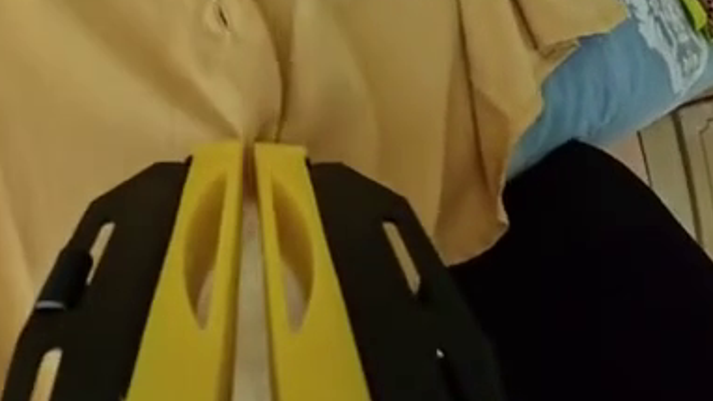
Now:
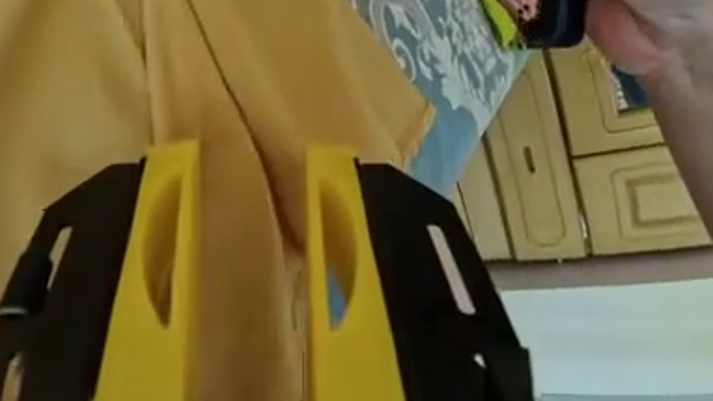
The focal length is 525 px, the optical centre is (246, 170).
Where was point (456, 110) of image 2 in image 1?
[650, 49]
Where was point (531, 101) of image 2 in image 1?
out of view
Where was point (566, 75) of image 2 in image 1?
out of view
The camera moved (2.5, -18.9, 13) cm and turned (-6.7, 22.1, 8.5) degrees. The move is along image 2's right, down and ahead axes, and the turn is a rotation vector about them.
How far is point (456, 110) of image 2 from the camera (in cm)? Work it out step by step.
Same point in image 1: (650, 49)
Lens distortion: too large to triangulate
Estimated depth ≈ 44.2 cm
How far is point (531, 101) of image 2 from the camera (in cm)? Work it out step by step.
Same point in image 1: out of view, so can't triangulate
Estimated depth ≈ 159.1 cm
